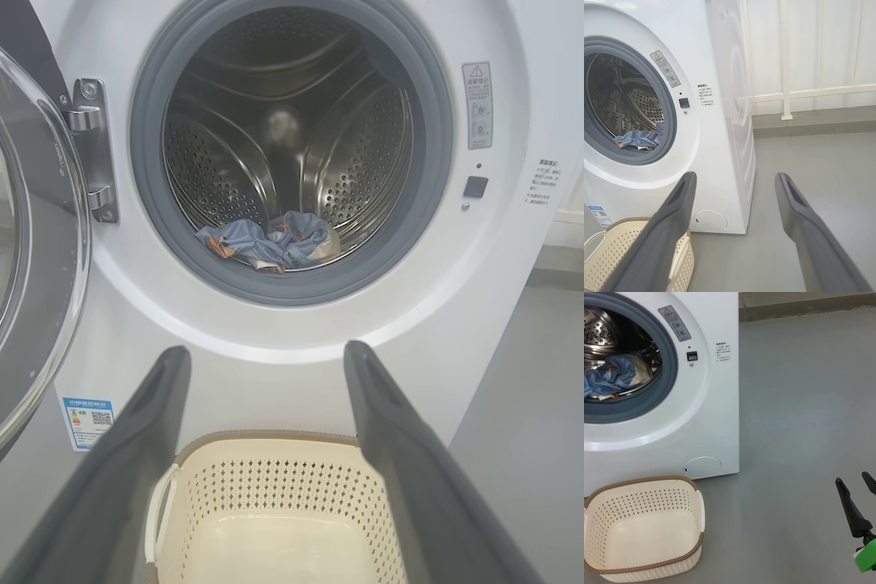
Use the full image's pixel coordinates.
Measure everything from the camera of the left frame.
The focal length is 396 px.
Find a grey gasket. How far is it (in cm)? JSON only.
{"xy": [149, 163], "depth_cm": 40.1}
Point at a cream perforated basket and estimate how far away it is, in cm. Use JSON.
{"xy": [278, 486], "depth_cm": 55.7}
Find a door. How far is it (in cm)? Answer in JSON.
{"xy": [40, 243], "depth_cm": 29.4}
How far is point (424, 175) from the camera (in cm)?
41.6
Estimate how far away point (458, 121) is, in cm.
39.0
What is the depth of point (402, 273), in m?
0.477
